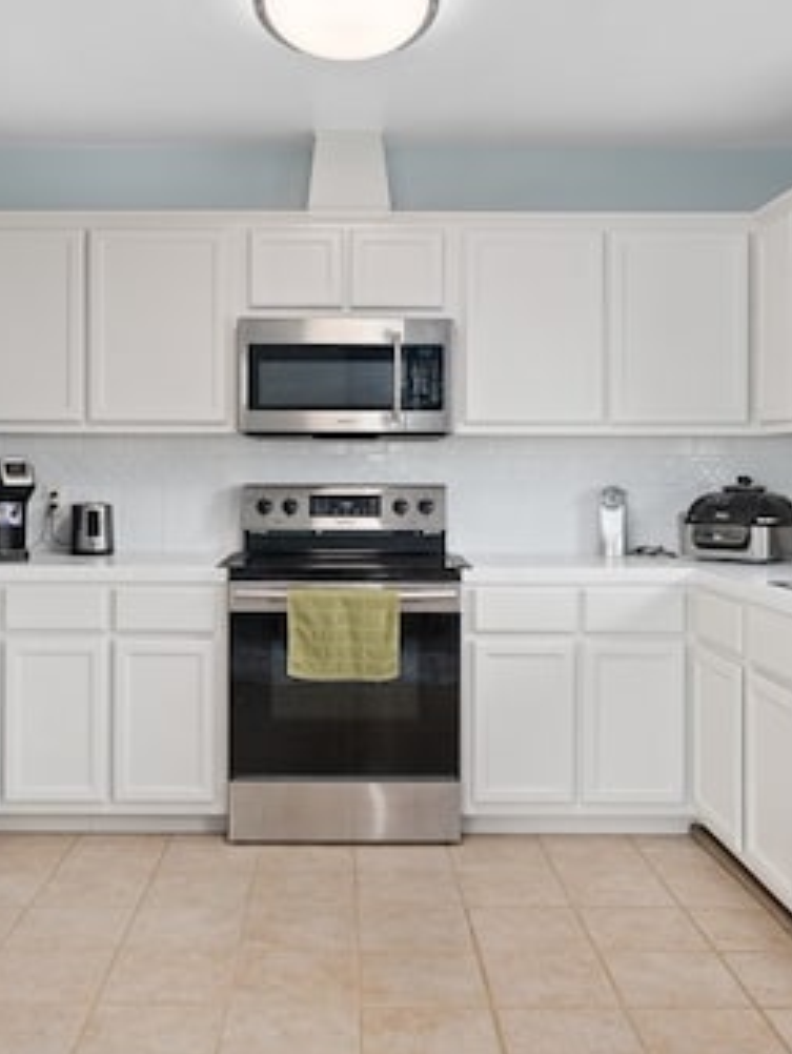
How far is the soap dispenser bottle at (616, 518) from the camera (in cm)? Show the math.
Edges: (614, 485), (614, 558)
Real size ≈ 27.4 cm
Size in the image = 558 − 485 = 73 px
Focal length ≈ 1240 px
Depth = focal length × real size ÷ size in the image = 1240 × 27.4 ÷ 73 = 465.4 cm
